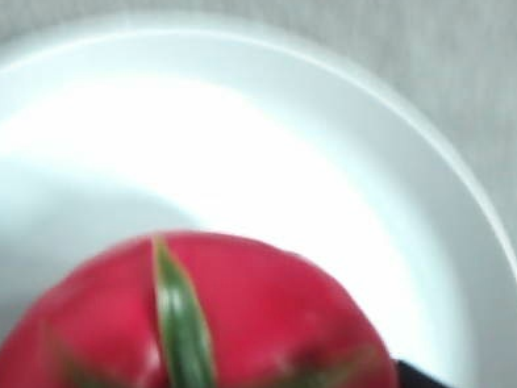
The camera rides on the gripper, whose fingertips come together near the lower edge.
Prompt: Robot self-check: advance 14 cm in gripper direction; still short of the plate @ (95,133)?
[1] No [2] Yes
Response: [1]

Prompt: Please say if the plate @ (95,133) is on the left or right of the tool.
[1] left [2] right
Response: [1]

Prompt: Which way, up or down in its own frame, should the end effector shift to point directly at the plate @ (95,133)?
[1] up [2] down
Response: [1]

